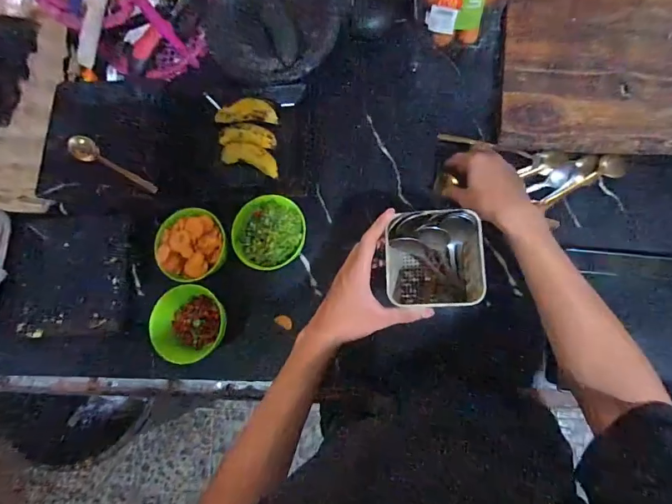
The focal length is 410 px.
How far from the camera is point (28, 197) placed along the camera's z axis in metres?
0.718

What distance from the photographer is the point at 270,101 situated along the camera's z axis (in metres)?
0.676

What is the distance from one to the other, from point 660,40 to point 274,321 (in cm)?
69.4

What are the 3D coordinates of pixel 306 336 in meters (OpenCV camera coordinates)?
(-0.033, 0.100, 0.489)

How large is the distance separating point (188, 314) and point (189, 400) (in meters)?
0.129

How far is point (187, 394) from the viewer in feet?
2.074

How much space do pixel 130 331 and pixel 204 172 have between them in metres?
0.292

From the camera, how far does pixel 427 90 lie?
674mm

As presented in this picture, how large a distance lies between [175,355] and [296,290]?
0.660 feet

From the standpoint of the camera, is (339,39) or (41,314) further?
(41,314)

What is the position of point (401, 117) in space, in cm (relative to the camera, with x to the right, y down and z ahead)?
(11.0, -22.2, 67.4)

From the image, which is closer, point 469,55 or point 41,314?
point 469,55

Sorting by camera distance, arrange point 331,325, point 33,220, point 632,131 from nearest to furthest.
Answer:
point 331,325
point 632,131
point 33,220

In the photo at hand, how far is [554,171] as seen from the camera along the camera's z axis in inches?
23.56

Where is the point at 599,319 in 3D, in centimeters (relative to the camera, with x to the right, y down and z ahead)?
(26.7, 6.9, 39.7)

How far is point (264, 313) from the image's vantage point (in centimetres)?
62.3

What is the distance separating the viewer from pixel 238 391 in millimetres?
651

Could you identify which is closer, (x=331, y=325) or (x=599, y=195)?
(x=331, y=325)

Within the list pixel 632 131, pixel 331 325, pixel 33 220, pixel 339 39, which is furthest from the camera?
pixel 33 220

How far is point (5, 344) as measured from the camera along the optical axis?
0.723 metres

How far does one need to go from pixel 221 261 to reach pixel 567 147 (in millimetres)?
546

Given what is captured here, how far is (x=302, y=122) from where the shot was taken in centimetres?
68.6

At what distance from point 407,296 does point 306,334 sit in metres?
0.185
